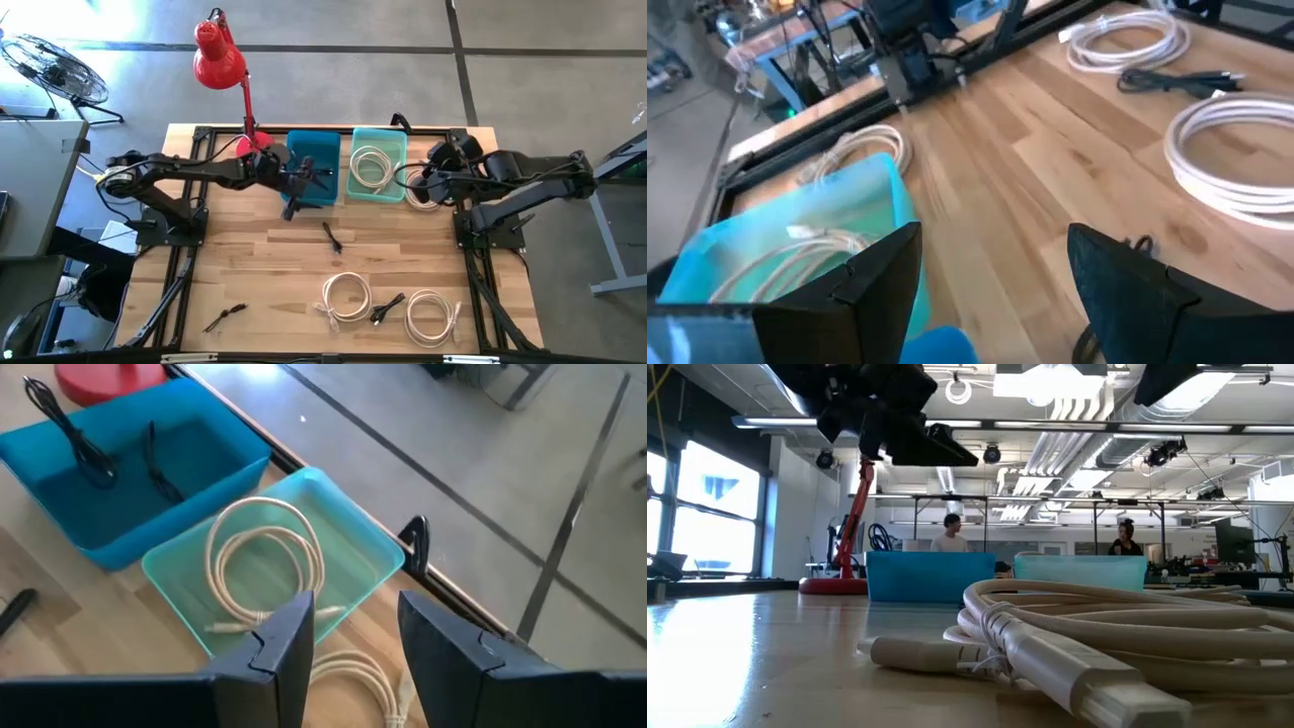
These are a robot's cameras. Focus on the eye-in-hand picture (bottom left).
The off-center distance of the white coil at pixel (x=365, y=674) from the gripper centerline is 0.03 m right.
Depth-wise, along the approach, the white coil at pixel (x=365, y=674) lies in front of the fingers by 0.22 m.
